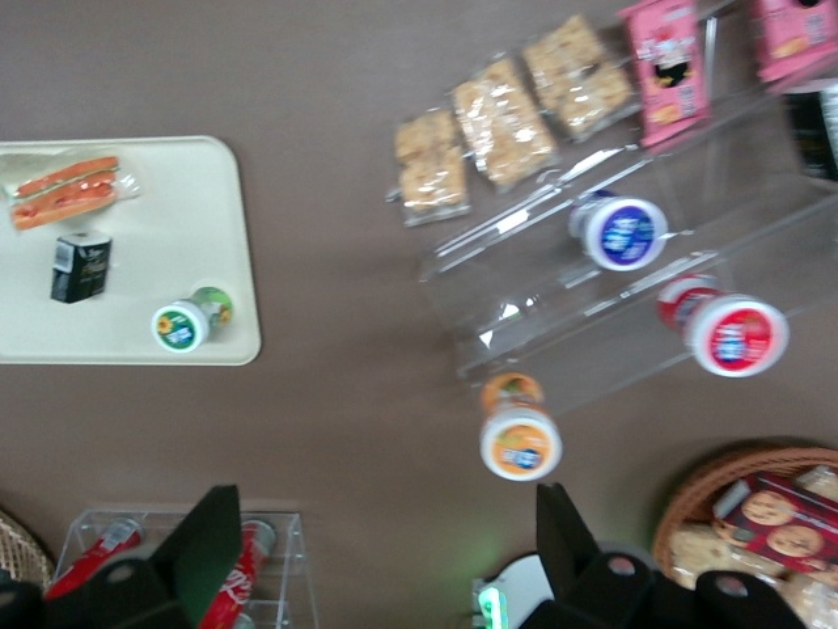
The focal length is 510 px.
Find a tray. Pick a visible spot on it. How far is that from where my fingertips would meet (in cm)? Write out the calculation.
Where the fingertips would meet: pixel (393, 488), depth ≈ 15.5 cm
Tray: pixel (178, 235), depth ≈ 58.0 cm
Forward = object depth - fingertip depth = 58.0 - 15.5 = 42.5 cm
Right of the fingertips ≈ -27.4 cm
Down from the fingertips ≈ -14.6 cm
Distance = √(forward² + right² + down²) = √(42.5² + (-27.4)² + (-14.6)²) = 52.6 cm
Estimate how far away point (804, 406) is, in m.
0.59
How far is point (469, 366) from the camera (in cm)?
60.5
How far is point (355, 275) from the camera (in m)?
0.58
